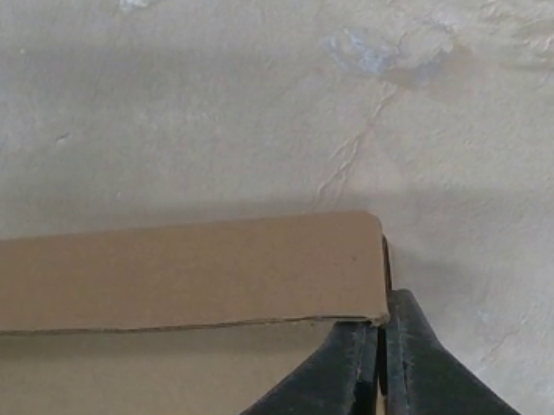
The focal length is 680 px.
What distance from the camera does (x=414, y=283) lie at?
250 millimetres

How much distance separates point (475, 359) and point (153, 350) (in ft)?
0.423

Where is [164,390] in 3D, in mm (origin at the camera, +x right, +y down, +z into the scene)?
(-29, 48, 182)

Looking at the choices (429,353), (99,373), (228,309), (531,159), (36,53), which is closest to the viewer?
(429,353)

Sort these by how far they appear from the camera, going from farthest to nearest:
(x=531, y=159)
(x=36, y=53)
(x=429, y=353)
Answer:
(x=36, y=53) → (x=531, y=159) → (x=429, y=353)

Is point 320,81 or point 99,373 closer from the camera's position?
point 99,373

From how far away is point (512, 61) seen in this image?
0.774 feet

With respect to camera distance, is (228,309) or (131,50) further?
(131,50)

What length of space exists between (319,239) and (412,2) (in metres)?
0.118

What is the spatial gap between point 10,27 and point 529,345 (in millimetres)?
223

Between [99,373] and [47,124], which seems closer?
[99,373]

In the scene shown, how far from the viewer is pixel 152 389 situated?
18.3 centimetres

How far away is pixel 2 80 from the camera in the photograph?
0.869 feet

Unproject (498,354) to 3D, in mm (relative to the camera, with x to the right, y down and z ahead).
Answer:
(84, 56, 248)

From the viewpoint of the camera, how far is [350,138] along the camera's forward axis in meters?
0.248

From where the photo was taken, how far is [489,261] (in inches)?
9.63

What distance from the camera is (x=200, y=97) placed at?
0.254 m

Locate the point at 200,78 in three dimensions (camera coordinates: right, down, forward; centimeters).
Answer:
(-2.6, -4.6, 25.4)

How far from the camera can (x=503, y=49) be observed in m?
0.236

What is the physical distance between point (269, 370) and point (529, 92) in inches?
5.48

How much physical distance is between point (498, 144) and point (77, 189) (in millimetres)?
156

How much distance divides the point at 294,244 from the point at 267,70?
10.5 cm

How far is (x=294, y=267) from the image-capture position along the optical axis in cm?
15.3
